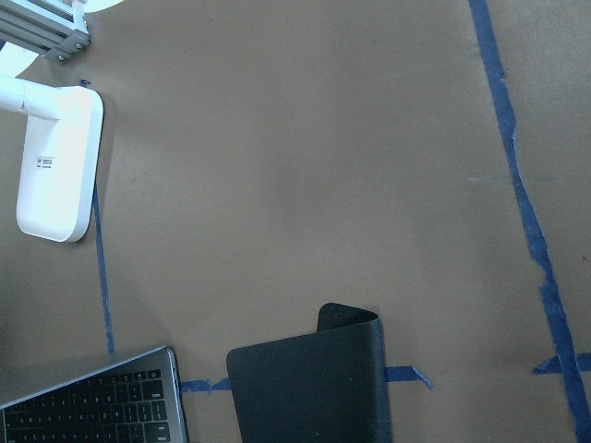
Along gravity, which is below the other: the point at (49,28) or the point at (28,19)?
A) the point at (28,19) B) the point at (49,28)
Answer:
B)
